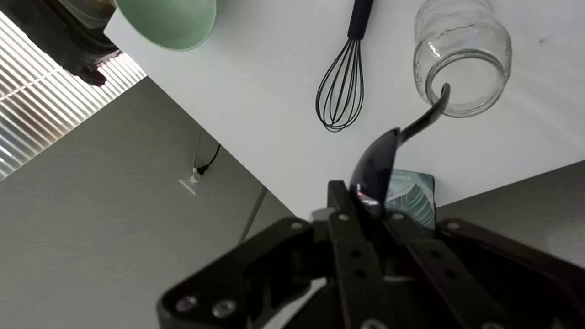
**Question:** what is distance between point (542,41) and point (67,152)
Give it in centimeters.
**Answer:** approximately 101.1cm

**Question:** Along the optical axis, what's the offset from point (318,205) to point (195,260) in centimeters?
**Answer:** approximately 30.9cm

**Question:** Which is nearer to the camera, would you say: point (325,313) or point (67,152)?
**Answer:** point (325,313)

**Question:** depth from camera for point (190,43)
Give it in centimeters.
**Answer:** approximately 47.7cm

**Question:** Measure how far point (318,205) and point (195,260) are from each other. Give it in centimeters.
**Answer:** approximately 50.6cm

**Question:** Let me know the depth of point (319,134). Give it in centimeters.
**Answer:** approximately 58.7cm

